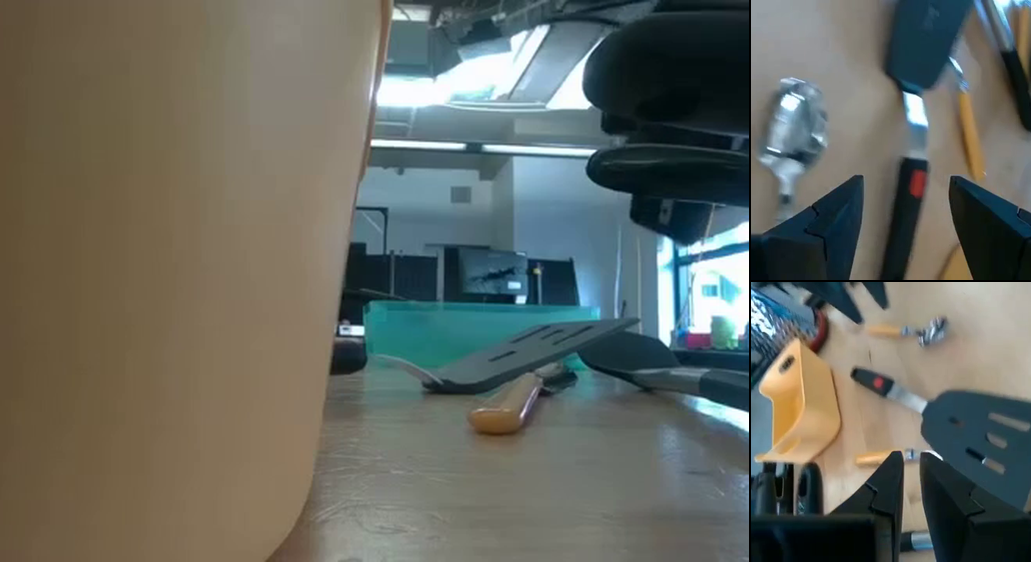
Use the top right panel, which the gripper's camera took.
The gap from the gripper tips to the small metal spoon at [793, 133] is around 8.6 centimetres.
